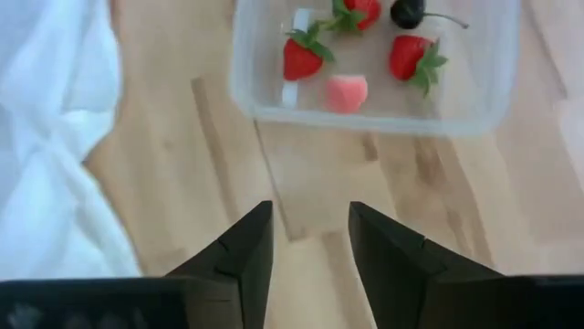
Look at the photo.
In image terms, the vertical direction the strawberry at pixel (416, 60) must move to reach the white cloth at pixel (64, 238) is down.
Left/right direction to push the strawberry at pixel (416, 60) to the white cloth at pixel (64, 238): left.
